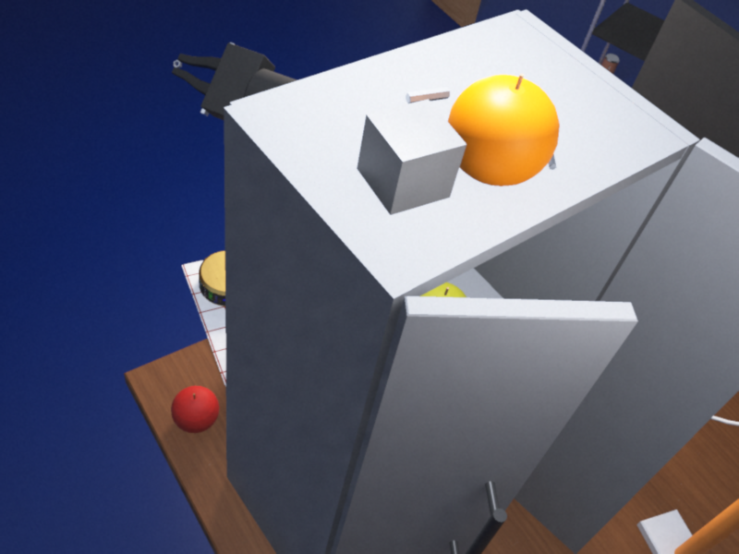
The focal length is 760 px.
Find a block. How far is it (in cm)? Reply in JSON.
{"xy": [409, 156], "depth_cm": 43.6}
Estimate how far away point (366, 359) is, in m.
0.485
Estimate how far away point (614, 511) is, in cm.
84.6
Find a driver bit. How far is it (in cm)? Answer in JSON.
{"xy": [428, 94], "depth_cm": 53.9}
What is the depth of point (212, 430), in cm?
98.8
